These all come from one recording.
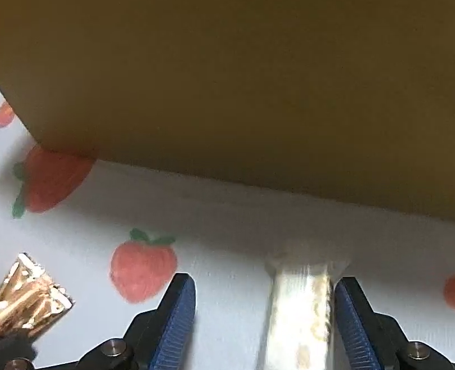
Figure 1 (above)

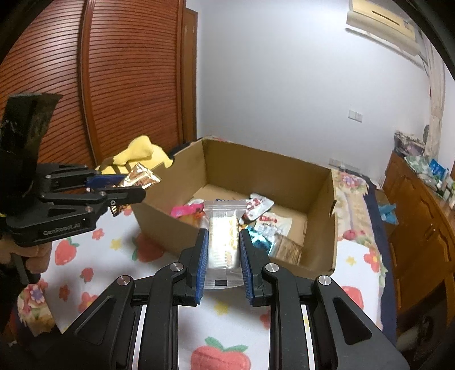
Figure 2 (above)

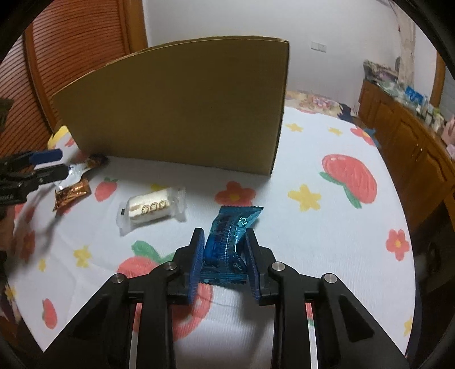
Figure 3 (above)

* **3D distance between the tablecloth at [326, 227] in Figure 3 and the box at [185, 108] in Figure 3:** 6.0 inches
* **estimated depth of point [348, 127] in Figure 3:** 9.0 inches
